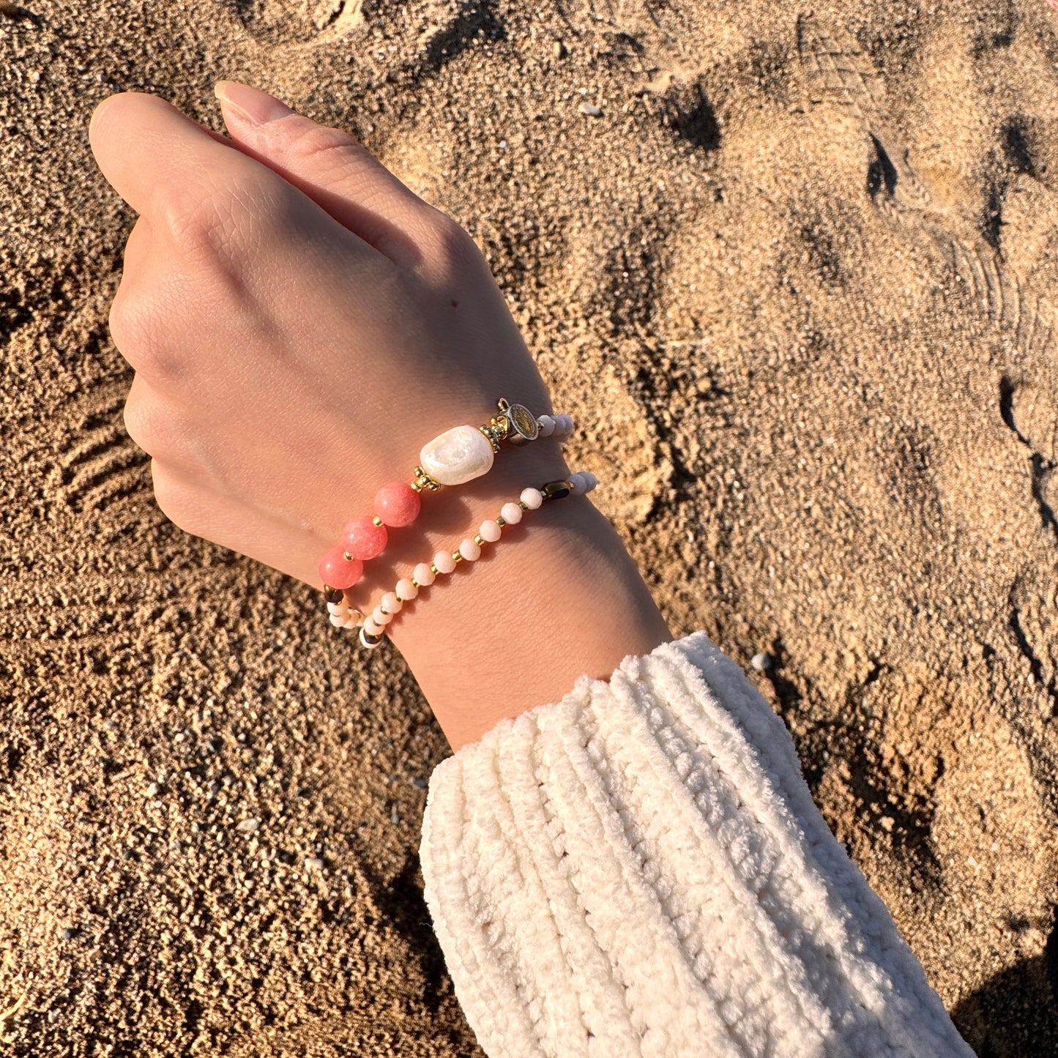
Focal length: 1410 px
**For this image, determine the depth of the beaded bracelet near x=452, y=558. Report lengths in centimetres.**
That's 29.9 centimeters.

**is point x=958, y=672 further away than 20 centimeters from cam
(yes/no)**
Yes.

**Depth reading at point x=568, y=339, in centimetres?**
I'd say 37.9 centimeters.

